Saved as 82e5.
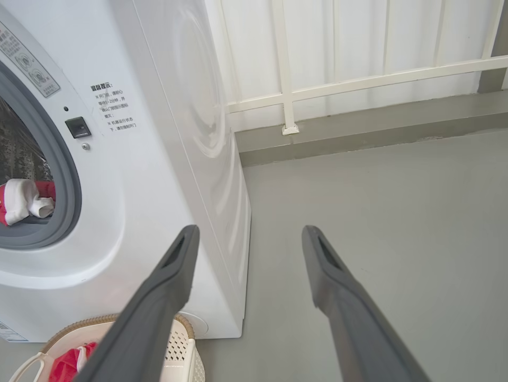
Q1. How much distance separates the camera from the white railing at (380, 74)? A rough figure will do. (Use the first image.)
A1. It's about 41 inches away.

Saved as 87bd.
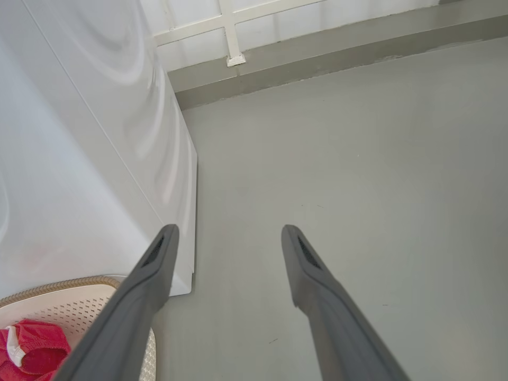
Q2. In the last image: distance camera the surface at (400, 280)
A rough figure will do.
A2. The depth is 17 inches.

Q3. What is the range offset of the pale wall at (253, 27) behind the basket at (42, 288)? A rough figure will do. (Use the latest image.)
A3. Something like 25 inches.

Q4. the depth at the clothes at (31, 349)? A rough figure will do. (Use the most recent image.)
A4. Around 13 inches.

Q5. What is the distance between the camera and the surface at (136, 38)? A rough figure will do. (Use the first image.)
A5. Roughly 9 inches from the viewpoint.

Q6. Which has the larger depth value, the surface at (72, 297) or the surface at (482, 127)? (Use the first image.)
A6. It would be the surface at (482, 127).

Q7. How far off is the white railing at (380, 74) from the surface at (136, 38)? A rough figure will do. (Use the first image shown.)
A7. approx 41 inches

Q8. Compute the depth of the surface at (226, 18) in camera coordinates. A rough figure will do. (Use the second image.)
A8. Depth: 34 inches.

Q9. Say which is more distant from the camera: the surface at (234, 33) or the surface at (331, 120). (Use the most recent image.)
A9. My answer is the surface at (234, 33).

